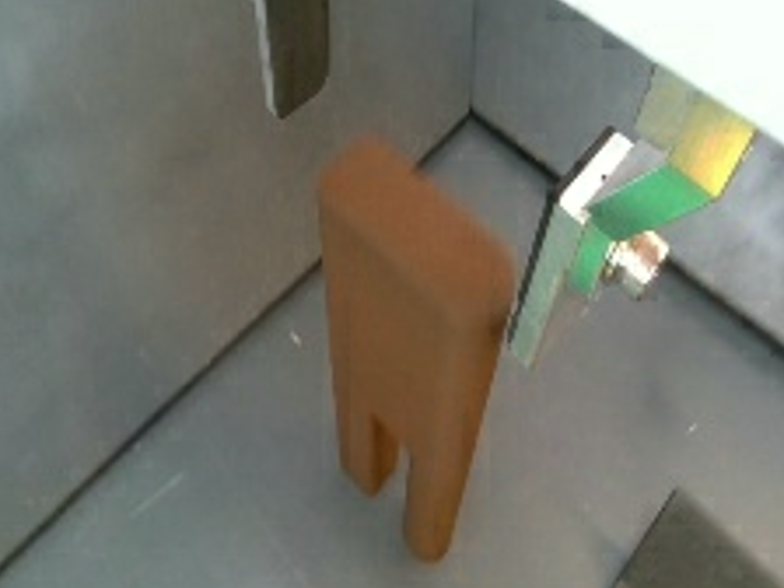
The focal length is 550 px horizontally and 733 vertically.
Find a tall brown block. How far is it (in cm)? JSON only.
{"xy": [421, 292], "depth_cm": 14.7}
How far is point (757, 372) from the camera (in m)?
0.306
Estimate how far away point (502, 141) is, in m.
0.395
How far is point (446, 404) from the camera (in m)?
0.168
